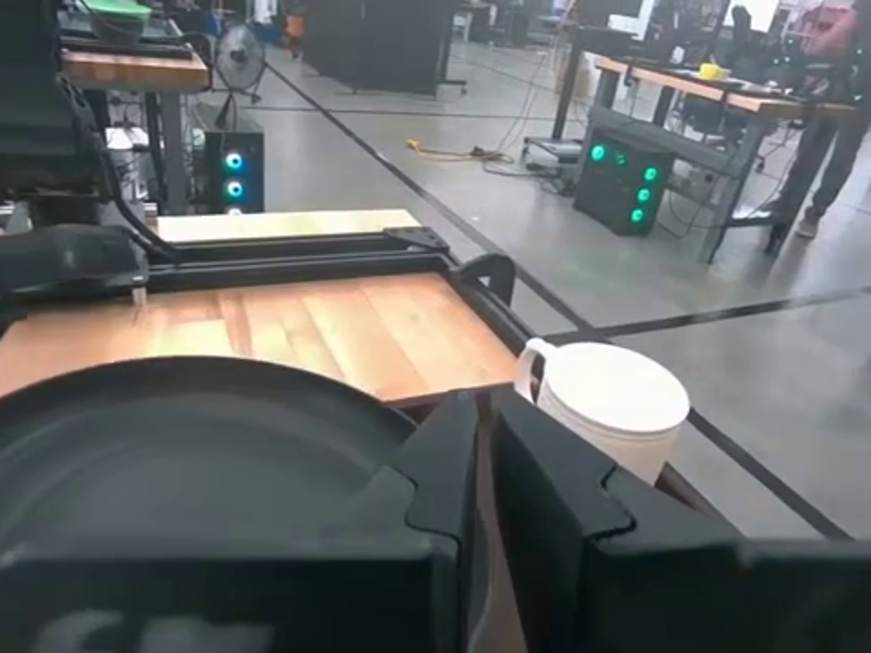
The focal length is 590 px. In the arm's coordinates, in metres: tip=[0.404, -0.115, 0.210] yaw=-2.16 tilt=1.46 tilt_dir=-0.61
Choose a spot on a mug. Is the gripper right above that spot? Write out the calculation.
Mug: at (616, 409)
Going straight down, the gripper lands: below the picture
Gap right in the picture ≈ 0.109 m
Gap up in the picture ≈ 0.190 m
Picture right, in the arm's axes = (cos(yaw), sin(yaw)) = (cos(-2.16), sin(-2.16)) = (-0.556, -0.831)
Picture up, in the arm's axes = (-sin(yaw), cos(yaw)) = (0.831, -0.556)
Move = gap right × picture right + gap up × picture up = 0.109 × (-0.556, -0.831) + 0.190 × (0.831, -0.556) = (0.097, -0.196) m
Target = tip + move = (0.404, -0.115) + (0.097, -0.196) = (0.501, -0.311) m
Length of the move = √(0.097² + (-0.196)²) = 0.219 m
Lined up (within 0.02 m)? 0.219 ≥ 0.02, so no
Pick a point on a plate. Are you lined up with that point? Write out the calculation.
Plate: at (126, 474)
Going straight down, the gripper lands: below the picture
Gap right in the picture ≈ -0.145 m
Gap up in the picture ≈ 0.135 m
Picture right, in the arm's axes = (cos(yaw), sin(yaw)) = (cos(-2.16), sin(-2.16)) = (-0.556, -0.831)
Picture up, in the arm's axes = (-sin(yaw), cos(yaw)) = (0.831, -0.556)
Move = gap right × picture right + gap up × picture up = -0.145 × (-0.556, -0.831) + 0.135 × (0.831, -0.556) = (0.193, 0.045) m
Target = tip + move = (0.404, -0.115) + (0.193, 0.045) = (0.597, -0.070) m
Length of the move = √(0.193² + 0.045²) = 0.198 m
Lined up (within 0.02 m)? 0.198 ≥ 0.02, so no
